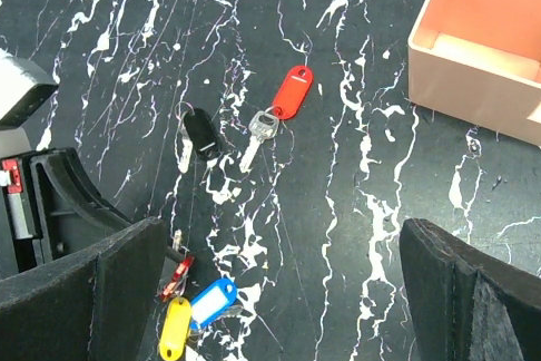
If the photo were flipped horizontally, which side would the yellow key at pixel (175, 329) be on, left or right? Answer: right
To carry something from the red-headed key at pixel (291, 93) over to the black-headed key at pixel (202, 134), which direction in the camera image does the arm travel, right or left? Answer: left
If the black-headed key at pixel (202, 134) drifted to the right in the image and the red-headed key at pixel (291, 93) didn't move, would the two get closer horizontally? Answer: yes
